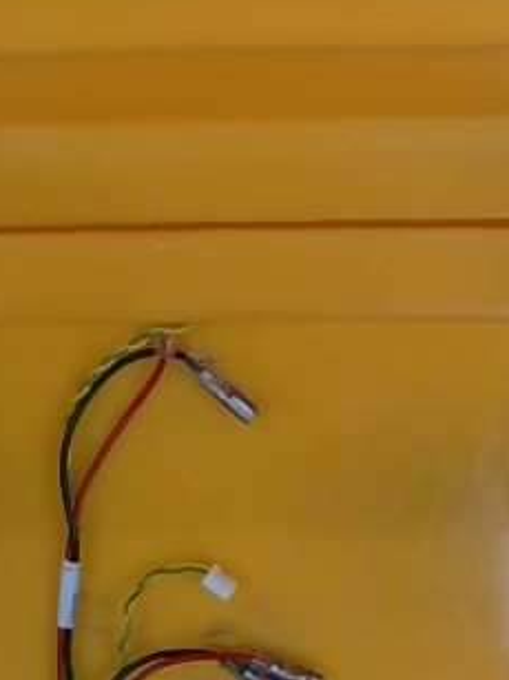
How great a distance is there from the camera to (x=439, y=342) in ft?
0.681

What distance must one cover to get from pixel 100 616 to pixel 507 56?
16.7cm

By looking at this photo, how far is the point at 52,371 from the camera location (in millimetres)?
203

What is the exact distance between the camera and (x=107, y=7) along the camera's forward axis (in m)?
0.175

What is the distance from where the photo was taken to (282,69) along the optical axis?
17.4 centimetres

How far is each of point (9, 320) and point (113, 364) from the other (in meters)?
0.071

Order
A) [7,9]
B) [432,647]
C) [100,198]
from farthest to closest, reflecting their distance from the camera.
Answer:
[432,647]
[7,9]
[100,198]

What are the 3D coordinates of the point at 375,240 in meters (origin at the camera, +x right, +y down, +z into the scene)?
(0.017, -0.014, 0.132)

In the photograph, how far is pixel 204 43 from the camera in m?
0.179

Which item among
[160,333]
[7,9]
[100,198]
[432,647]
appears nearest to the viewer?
[100,198]

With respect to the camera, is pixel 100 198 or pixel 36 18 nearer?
pixel 100 198

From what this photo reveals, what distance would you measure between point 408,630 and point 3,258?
0.162m

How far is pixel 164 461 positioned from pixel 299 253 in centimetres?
9.7

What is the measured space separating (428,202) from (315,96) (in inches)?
1.19

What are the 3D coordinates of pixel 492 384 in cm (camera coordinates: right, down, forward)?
(5.5, 1.1, 21.3)

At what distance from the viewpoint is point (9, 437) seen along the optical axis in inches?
8.24

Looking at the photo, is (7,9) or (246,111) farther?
(7,9)

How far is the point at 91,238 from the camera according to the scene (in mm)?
128

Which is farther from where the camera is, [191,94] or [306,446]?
[306,446]

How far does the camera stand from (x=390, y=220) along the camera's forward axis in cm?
13.1

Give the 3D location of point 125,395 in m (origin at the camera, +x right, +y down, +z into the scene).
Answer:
(-0.031, 0.013, 0.206)

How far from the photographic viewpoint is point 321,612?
0.768 feet

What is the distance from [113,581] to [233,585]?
1.24 inches
